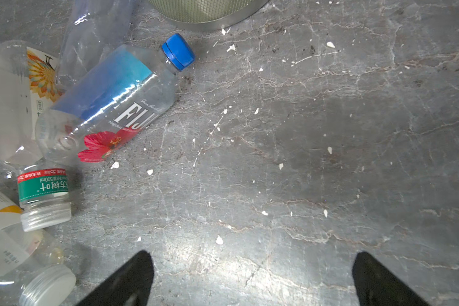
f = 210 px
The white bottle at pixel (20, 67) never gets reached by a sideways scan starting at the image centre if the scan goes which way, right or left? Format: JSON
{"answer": "right"}
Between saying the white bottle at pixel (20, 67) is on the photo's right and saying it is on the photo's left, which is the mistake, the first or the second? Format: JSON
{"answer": "the first"}
